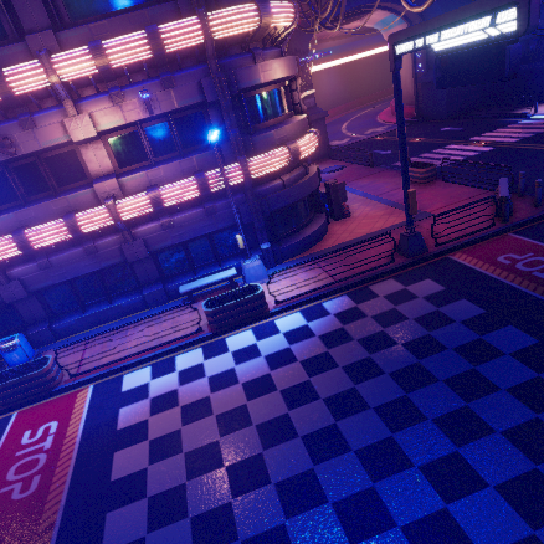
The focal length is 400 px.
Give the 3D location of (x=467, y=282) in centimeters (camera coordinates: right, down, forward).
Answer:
(638, 41, 1308)

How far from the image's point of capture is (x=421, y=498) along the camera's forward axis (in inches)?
269

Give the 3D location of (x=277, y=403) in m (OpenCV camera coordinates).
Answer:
(0.15, 3.44, 10.05)

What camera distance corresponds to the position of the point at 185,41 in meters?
14.0

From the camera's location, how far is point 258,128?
16.8 metres

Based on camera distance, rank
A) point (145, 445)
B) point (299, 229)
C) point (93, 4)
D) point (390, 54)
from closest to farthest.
point (145, 445), point (390, 54), point (93, 4), point (299, 229)

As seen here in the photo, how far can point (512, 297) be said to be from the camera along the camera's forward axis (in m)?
11.7

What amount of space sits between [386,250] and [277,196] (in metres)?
5.08

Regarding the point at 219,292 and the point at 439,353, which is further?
the point at 219,292

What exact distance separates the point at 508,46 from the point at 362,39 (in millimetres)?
75380

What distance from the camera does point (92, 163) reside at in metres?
15.4

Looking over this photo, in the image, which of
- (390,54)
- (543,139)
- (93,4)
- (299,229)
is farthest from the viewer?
(543,139)

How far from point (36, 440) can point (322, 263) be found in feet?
39.2

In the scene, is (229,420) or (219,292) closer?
(229,420)

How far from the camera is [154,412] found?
35.8 feet

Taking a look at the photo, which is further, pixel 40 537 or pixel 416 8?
pixel 416 8

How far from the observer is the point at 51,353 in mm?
15698

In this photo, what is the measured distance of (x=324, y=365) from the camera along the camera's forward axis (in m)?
11.0

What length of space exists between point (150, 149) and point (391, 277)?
10395 mm

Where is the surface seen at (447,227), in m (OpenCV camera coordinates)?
(6.68, -1.59, 15.46)

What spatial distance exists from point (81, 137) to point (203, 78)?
4802 mm

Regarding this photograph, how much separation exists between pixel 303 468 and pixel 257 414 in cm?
218

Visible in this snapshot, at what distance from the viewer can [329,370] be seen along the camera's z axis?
10725 millimetres
